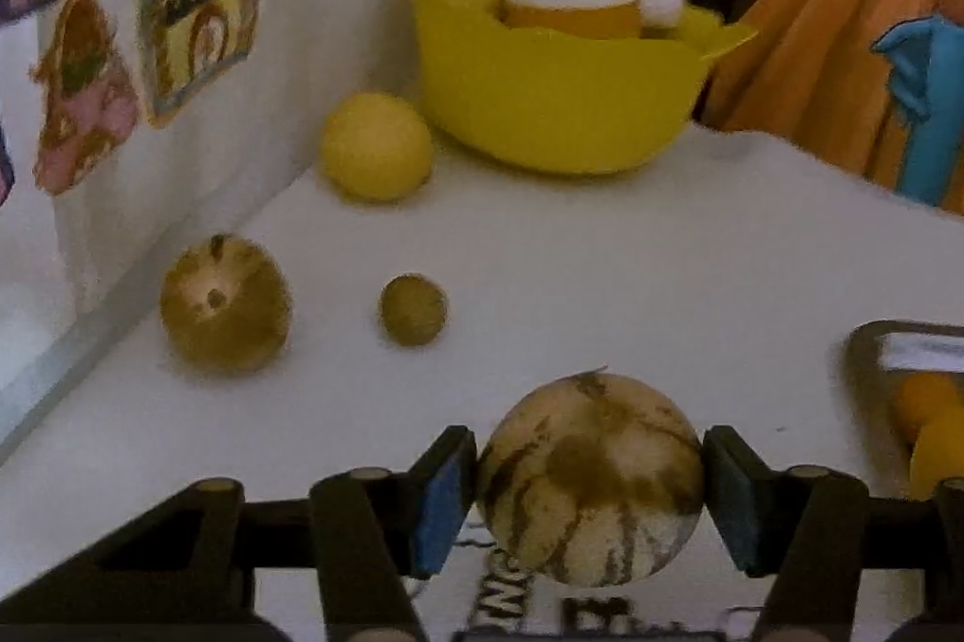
To swap the places of the speckled tan fruit near (226, 302) and the striped melon-like fruit near (589, 477), which way in the image must the striped melon-like fruit near (589, 477) move, right or left?
Answer:
left
Which side of the speckled tan fruit near (226, 302) is the small orange near (963, 443) not on, left or right?
Answer:
left
If this photo were flipped top-to-bottom, on which side of centre would the small orange near (963, 443) be: right or left?
Answer:
right
If a grayscale depth render shows close things white and distant things black, which would be blacker, the striped melon-like fruit near (589, 477) or the speckled tan fruit near (226, 302)?
Answer:
the speckled tan fruit
To focus on the striped melon-like fruit near (589, 477) instead of the speckled tan fruit near (226, 302), should a photographer set the lens farther or nearer?
Answer:
nearer
